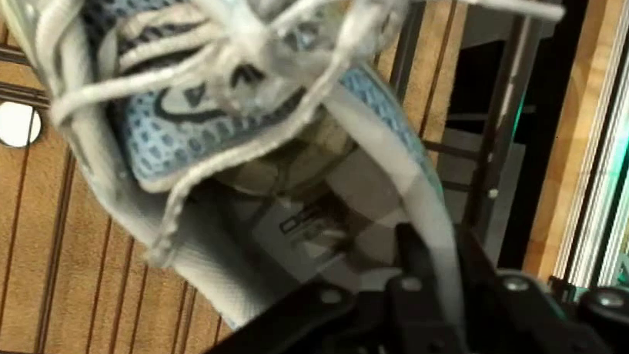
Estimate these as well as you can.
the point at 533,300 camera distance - 11.8 cm
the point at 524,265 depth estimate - 58.7 cm
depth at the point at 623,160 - 55.6 cm
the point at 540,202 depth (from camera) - 59.0 cm
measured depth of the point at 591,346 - 9.5 cm
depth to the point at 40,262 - 53.4 cm
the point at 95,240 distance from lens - 53.8 cm
